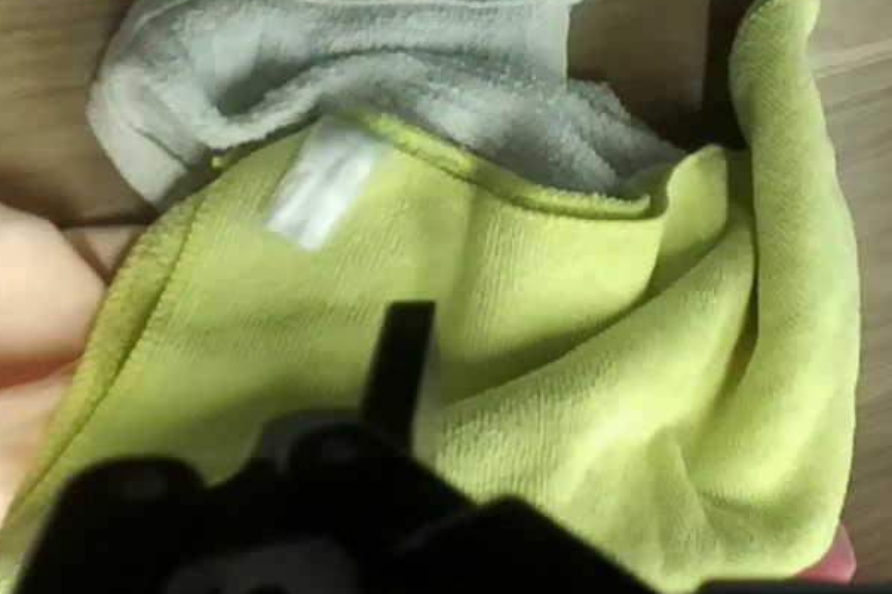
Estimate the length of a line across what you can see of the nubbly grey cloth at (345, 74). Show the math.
Physical size ≈ 14.0 cm
Edges: (94, 80), (568, 69)
Apparent size = √((568 − 94)² + (80 − 69)²) = 474 px
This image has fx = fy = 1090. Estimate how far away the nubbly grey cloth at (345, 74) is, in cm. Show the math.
Depth = focal length × physical size / apparent size = 1090 × 14.0 / 474 = 32.2 cm
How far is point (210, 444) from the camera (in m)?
0.279
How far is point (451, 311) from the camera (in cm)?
29.8
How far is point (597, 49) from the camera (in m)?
0.361
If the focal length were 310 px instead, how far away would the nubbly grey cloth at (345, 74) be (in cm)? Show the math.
Depth = focal length × physical size / apparent size = 310 × 14.0 / 474 = 9.2 cm
